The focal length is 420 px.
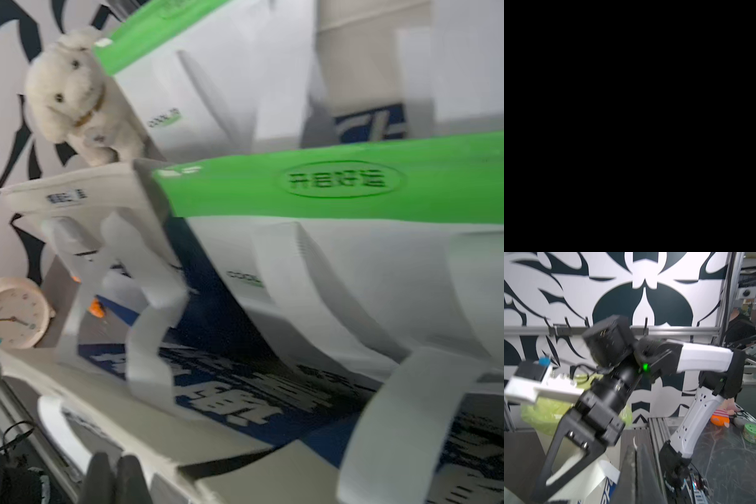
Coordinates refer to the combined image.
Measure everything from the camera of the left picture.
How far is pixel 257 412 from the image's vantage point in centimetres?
28.6

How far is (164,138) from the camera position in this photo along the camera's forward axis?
0.42 m

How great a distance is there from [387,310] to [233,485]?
0.10 meters

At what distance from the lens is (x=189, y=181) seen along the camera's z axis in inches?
8.63

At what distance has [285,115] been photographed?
0.23m

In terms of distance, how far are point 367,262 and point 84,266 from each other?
26.3 centimetres

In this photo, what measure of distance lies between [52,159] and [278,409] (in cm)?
65.9

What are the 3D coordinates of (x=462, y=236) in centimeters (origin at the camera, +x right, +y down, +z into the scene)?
(6.9, -0.6, 17.3)

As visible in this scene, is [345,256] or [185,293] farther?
[185,293]

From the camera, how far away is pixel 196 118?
0.40 meters

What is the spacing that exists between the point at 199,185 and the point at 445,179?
10.5 cm

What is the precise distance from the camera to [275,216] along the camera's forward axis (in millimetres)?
211

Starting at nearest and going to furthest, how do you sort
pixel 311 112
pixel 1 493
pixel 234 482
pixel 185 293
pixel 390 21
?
1. pixel 234 482
2. pixel 390 21
3. pixel 311 112
4. pixel 185 293
5. pixel 1 493

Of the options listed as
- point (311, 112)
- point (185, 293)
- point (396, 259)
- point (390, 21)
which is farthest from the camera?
point (185, 293)

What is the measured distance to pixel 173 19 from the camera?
342mm

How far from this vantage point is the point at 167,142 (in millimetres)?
426

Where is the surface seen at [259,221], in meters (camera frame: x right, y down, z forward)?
(0.002, -0.014, 0.219)

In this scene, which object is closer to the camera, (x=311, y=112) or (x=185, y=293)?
(x=311, y=112)

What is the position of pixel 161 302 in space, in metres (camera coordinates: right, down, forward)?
(-0.070, 0.036, 0.315)

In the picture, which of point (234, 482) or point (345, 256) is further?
point (345, 256)

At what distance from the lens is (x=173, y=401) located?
0.739ft

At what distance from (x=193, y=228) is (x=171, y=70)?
0.19 metres

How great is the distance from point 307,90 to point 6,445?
0.61 meters
